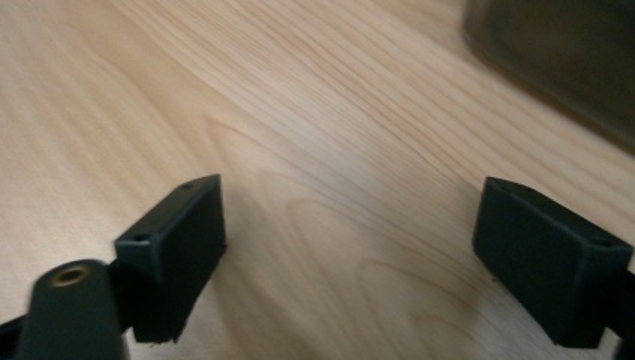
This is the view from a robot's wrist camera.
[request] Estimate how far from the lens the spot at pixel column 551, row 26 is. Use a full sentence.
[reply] In camera coordinates, the spot at pixel column 551, row 26 has a depth of 5.7 in.
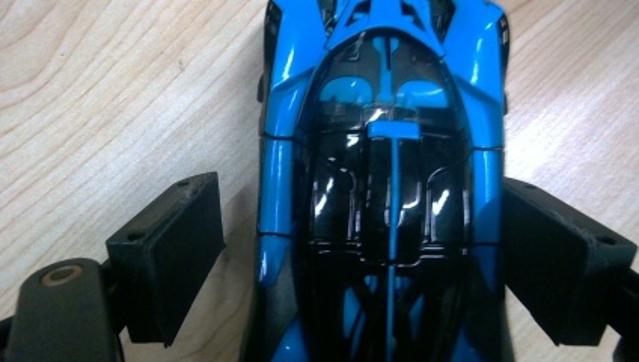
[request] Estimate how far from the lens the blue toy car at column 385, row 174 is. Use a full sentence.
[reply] In camera coordinates, the blue toy car at column 385, row 174 has a depth of 2.7 in.
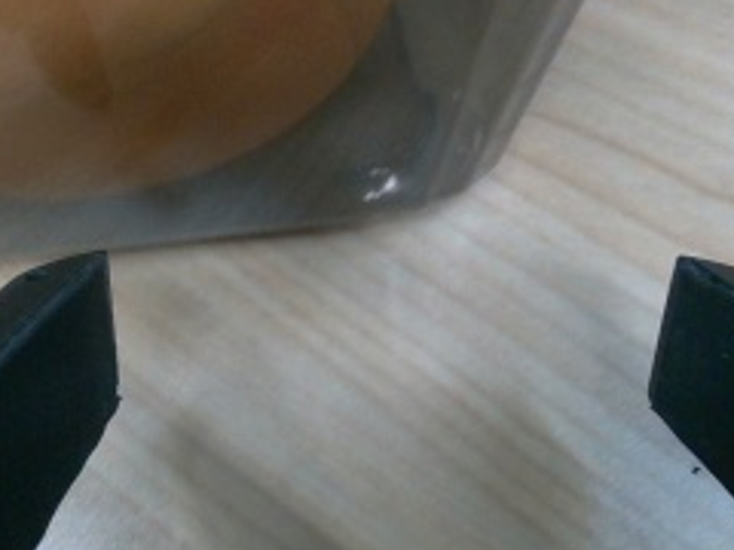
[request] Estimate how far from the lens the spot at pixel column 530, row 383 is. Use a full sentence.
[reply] In camera coordinates, the spot at pixel column 530, row 383 has a depth of 4.8 in.
